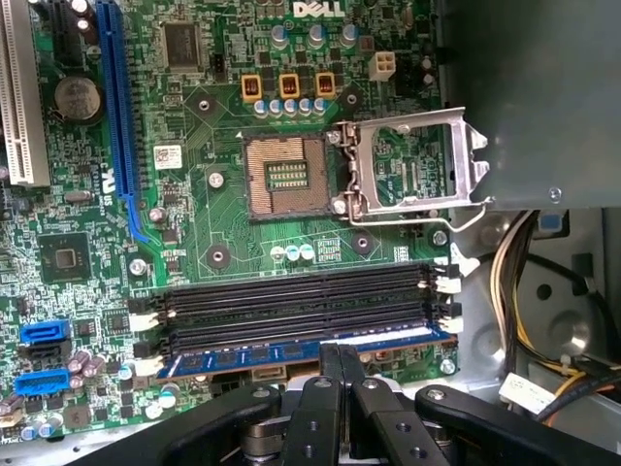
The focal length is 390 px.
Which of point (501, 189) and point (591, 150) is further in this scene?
point (501, 189)

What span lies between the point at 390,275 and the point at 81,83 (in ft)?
0.573

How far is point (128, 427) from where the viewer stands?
192 millimetres

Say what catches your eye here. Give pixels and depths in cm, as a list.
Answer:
- ram (291, 351): 18.1 cm
- green motherboard (204, 210): 19.1 cm

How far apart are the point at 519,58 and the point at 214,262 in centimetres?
16.4

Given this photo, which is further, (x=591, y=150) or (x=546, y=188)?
(x=546, y=188)

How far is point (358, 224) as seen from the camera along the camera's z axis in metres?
0.196

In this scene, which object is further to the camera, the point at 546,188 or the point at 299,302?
the point at 299,302

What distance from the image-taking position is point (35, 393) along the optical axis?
17.9 centimetres

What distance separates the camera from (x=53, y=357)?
18.2cm

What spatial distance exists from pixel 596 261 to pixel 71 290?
29.7 centimetres

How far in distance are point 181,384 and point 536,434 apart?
0.531 ft

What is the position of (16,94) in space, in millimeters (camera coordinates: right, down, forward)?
(-129, -62, 166)

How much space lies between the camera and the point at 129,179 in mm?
176

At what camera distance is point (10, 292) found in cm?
18.0

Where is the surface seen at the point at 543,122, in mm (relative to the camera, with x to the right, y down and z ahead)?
(90, -45, 148)

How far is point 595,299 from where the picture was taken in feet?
0.764

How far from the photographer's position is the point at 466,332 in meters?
0.225
